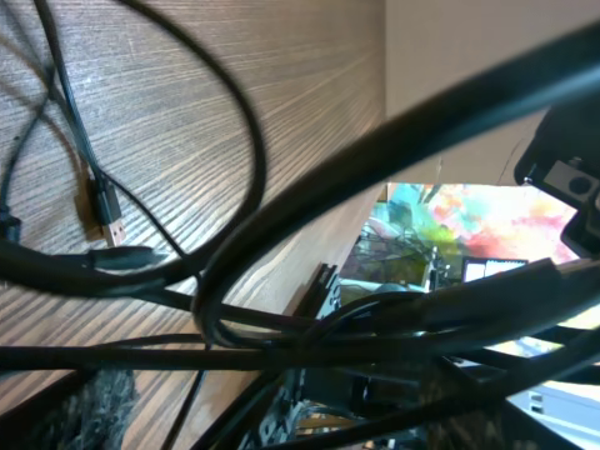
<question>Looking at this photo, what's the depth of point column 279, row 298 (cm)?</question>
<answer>42.1 centimeters.</answer>
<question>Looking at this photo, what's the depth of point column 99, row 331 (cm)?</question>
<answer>20.7 centimeters.</answer>
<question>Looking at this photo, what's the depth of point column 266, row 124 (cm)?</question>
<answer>35.4 centimeters.</answer>
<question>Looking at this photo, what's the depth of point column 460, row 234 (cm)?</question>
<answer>246.6 centimeters.</answer>
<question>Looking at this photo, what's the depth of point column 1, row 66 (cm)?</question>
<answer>15.0 centimeters.</answer>
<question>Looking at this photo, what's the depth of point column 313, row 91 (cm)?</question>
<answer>44.4 centimeters.</answer>
